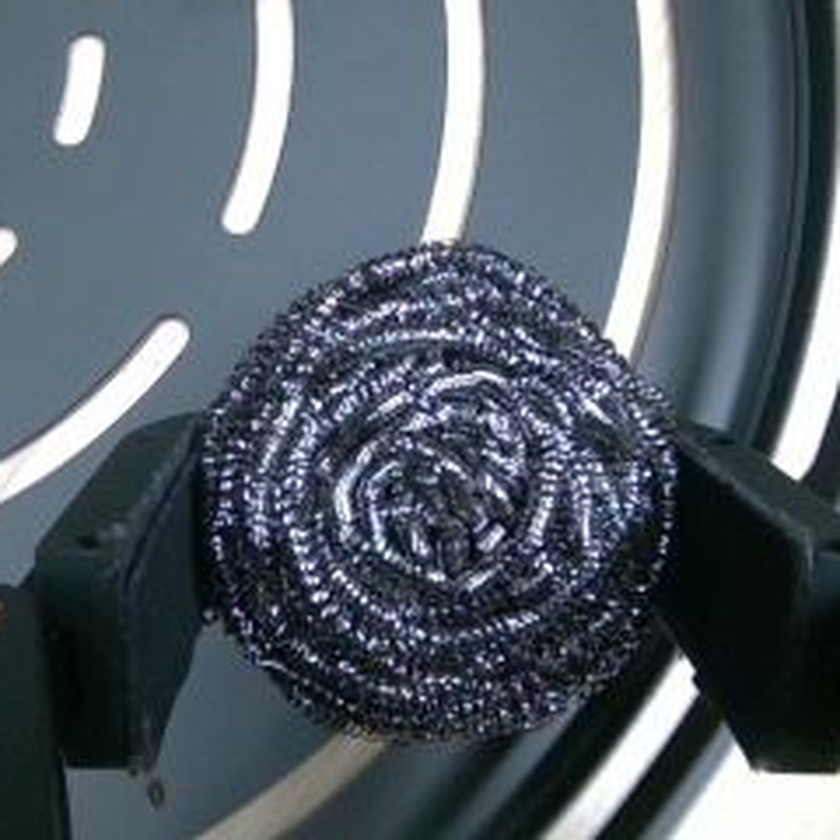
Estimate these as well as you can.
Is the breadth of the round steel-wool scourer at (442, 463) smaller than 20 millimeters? Nope.
